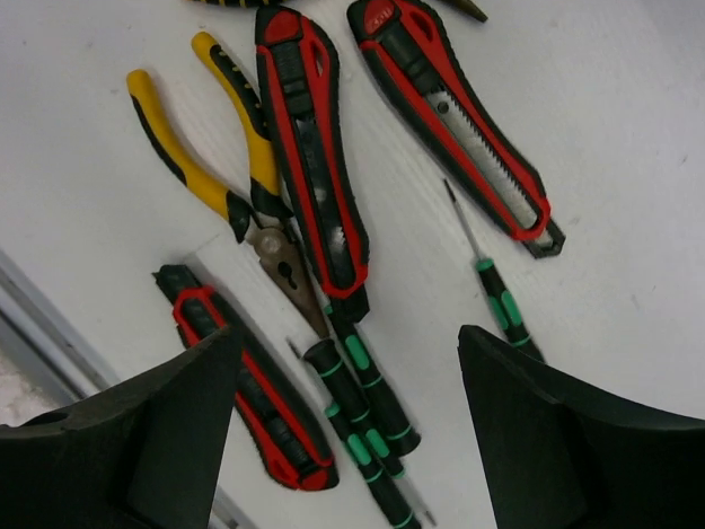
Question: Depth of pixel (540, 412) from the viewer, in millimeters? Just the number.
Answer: 83

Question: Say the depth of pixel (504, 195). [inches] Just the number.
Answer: 8.8

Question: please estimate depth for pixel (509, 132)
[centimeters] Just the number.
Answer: 23.0

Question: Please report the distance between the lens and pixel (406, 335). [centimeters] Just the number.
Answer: 25.3

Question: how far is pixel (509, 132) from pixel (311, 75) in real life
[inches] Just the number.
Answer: 4.1

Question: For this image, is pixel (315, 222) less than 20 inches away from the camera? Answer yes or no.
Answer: yes

